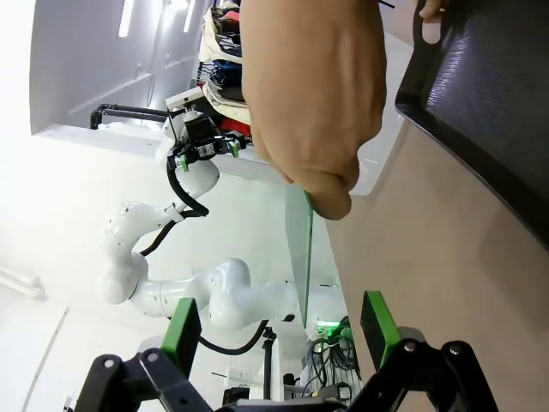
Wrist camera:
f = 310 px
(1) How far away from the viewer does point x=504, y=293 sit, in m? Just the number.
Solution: 0.231
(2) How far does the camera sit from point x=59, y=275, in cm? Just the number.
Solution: 232.9
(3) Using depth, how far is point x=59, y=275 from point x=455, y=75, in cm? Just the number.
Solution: 308.5
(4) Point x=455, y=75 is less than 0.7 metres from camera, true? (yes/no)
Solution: yes
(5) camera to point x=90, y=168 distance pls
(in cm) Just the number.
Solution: 175.9
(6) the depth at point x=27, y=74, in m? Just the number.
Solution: 1.363
